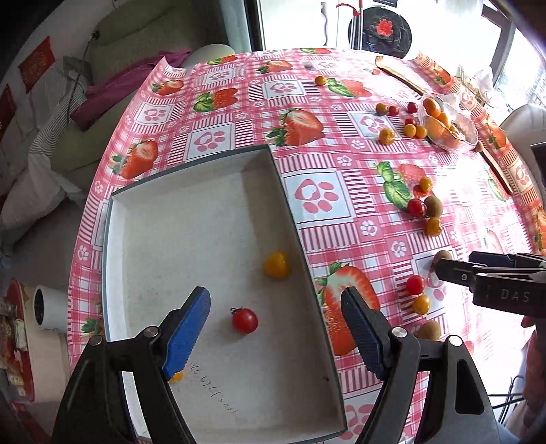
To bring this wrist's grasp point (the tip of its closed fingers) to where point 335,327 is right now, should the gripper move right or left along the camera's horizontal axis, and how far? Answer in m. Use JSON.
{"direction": "right", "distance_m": 0.056}

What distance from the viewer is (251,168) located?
236 millimetres

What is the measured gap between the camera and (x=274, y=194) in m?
0.221

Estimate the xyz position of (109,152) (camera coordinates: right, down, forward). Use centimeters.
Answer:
(-24.6, -12.1, 22.4)

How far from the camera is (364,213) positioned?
21.3 centimetres

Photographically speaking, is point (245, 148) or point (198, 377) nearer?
point (198, 377)

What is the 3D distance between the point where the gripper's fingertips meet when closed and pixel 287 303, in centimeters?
5.7

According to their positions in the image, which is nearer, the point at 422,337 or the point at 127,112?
the point at 422,337

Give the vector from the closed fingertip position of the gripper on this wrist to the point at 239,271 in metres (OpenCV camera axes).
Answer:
(-0.033, 0.001, 0.063)

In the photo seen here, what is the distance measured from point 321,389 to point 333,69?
21.71 inches

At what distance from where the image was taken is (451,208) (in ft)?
0.681

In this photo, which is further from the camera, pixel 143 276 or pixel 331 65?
pixel 331 65

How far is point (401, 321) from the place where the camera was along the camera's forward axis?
6.57 inches

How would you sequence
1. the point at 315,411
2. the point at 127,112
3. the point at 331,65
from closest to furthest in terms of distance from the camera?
1. the point at 315,411
2. the point at 127,112
3. the point at 331,65

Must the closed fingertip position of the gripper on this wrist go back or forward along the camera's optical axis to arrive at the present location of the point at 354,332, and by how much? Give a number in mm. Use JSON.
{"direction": "back", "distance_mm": 41}

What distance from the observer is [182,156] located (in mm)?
265

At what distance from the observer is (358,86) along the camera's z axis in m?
0.319

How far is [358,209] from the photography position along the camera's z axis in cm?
21.5

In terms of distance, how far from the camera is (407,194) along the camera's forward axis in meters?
0.219

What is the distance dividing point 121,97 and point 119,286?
84.3 centimetres

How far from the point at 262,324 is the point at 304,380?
2.60 inches

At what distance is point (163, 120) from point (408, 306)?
0.466 m

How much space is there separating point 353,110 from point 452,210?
21.7 centimetres

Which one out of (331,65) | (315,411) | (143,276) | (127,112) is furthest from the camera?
(331,65)

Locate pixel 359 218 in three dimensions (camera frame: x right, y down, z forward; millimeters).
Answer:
(90, -16, 212)

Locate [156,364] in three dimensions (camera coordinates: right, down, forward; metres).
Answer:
(-0.042, 0.046, 0.055)

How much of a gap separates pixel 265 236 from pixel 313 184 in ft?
0.265
